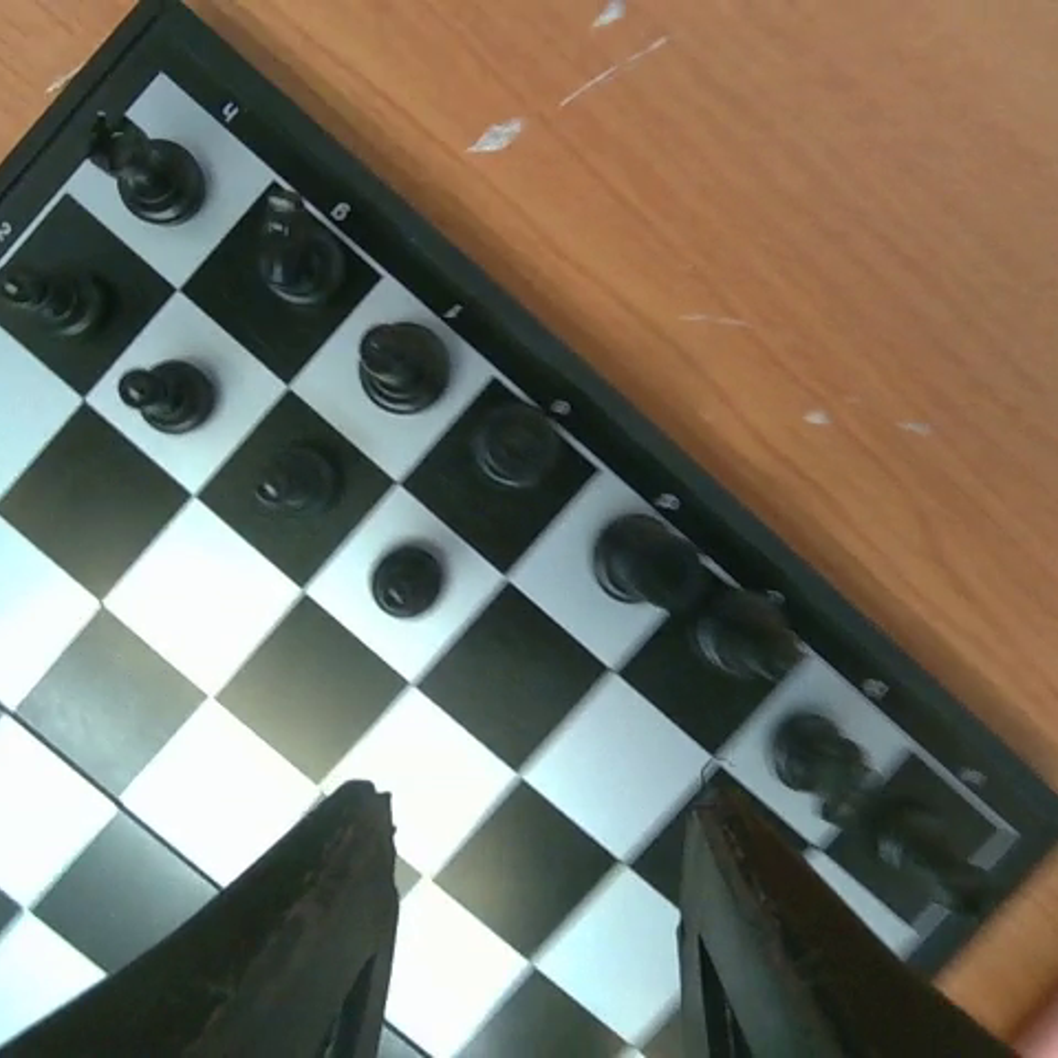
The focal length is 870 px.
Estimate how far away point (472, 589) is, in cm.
19.0
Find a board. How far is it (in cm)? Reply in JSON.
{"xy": [109, 666], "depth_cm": 18.8}
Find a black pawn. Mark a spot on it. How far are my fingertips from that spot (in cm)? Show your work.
Where the fingertips would meet: pixel (548, 833), depth ≈ 9.5 cm
Black pawn: pixel (173, 395), depth ≈ 17.3 cm
Forward = object depth - fingertip depth = 17.3 - 9.5 = 7.8 cm
Right of the fingertips ≈ -7.5 cm
Down from the fingertips ≈ -6.0 cm
Distance = sqrt(forward^2 + right^2 + down^2) = sqrt(7.8^2 + (-7.5)^2 + (-6.0)^2) = 12.4 cm
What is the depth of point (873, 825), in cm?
19.6
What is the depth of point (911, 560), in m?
0.21
